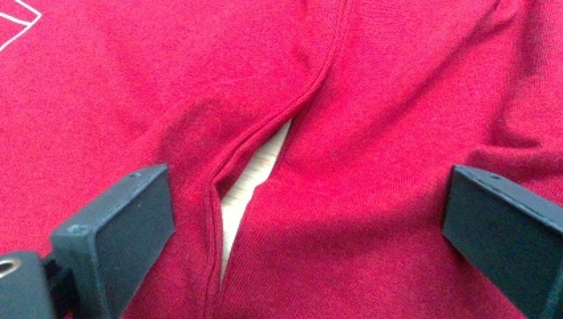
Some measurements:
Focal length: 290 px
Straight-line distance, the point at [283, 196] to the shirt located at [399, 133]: 4.5 centimetres.
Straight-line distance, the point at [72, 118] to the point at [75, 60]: 3.4 centimetres.
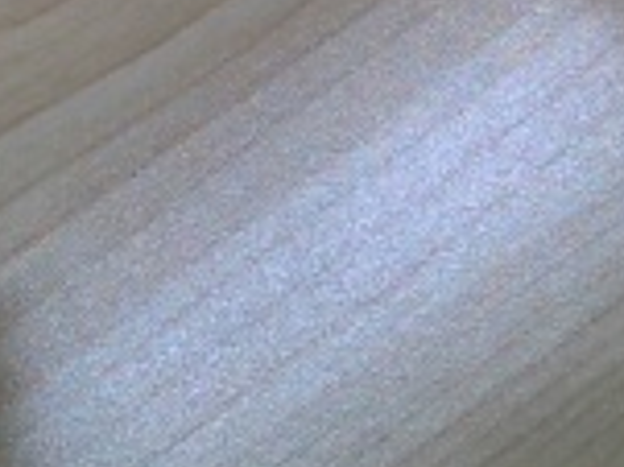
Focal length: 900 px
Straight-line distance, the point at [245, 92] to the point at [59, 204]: 2.8 centimetres.
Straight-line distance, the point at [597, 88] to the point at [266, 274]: 5.1 centimetres.
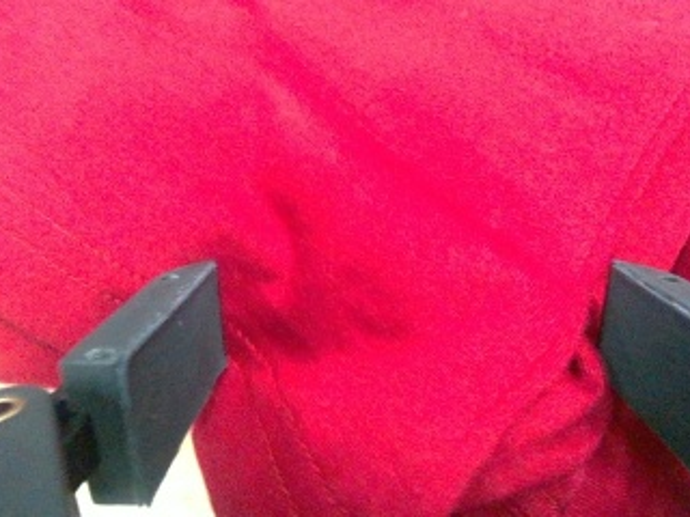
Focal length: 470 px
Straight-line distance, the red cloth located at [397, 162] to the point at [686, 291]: 6.6 centimetres.
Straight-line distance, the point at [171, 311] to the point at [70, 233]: 4.7 centimetres.
